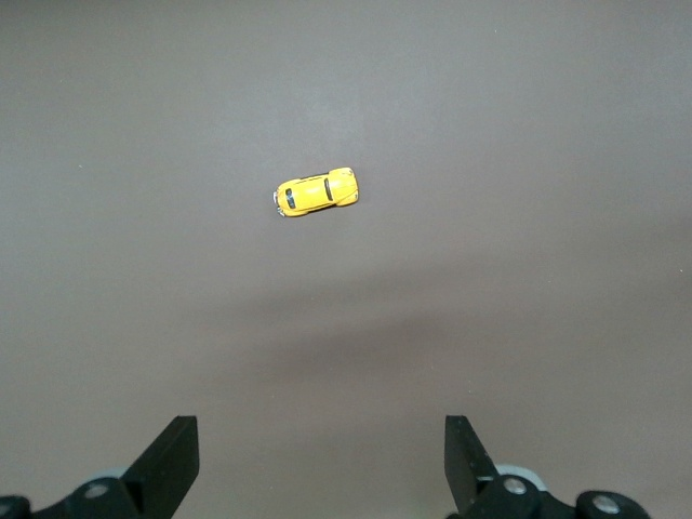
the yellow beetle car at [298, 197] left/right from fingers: left: 0.055 metres
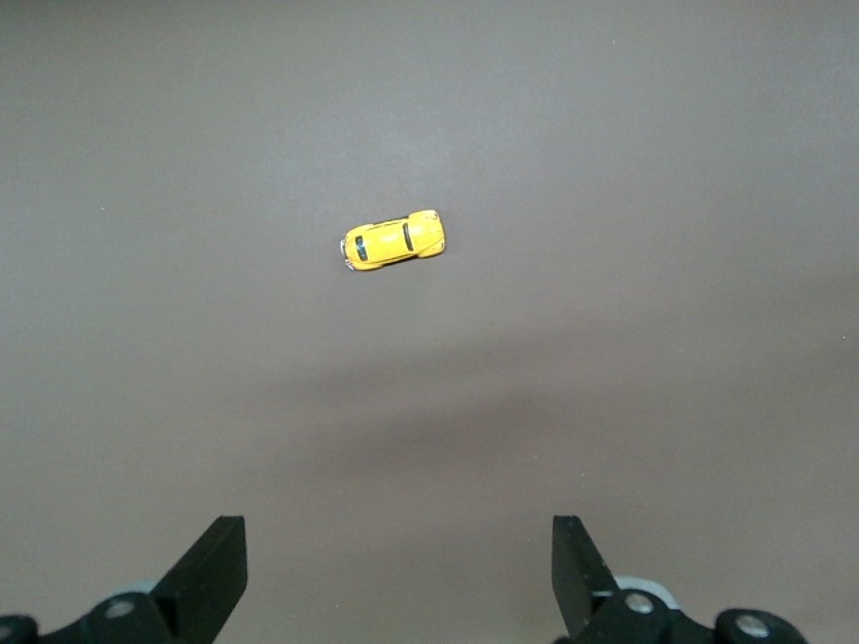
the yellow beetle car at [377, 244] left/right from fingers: left: 0.049 metres
